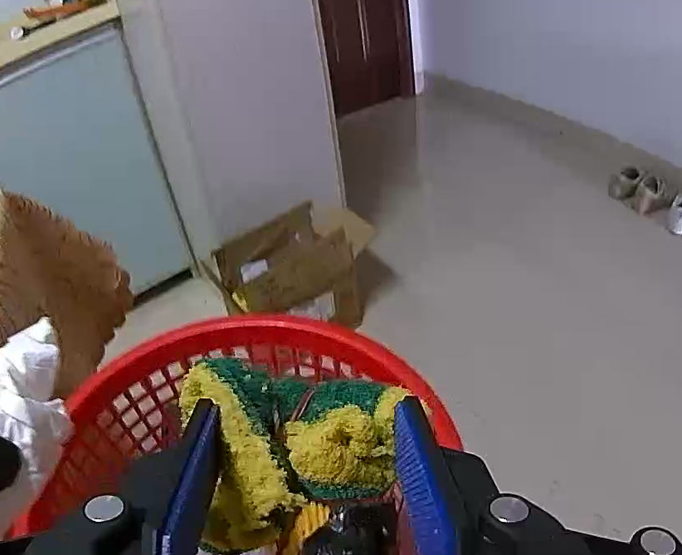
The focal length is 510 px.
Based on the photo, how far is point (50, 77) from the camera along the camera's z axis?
0.888 meters

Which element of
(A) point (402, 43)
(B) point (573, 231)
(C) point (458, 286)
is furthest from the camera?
(A) point (402, 43)

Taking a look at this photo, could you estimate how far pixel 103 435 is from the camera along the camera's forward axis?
243mm

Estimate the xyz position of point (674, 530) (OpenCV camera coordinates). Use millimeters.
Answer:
(612, 447, 694)

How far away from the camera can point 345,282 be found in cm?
109.4

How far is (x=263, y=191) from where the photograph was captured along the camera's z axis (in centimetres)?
105.2

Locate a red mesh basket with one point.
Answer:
(381, 367)

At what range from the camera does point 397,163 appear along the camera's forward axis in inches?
70.02

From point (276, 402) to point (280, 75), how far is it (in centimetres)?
91.9

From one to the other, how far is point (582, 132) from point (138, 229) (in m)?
1.571

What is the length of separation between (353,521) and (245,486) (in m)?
0.178

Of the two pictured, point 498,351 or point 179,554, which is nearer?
point 179,554

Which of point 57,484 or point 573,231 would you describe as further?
point 573,231

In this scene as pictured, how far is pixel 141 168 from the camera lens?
44.32 inches

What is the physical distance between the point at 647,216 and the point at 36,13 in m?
1.753

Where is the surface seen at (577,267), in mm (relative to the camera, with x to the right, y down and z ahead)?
(626, -28, 1255)

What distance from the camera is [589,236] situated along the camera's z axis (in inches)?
53.02

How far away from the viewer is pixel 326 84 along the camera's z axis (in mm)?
1009
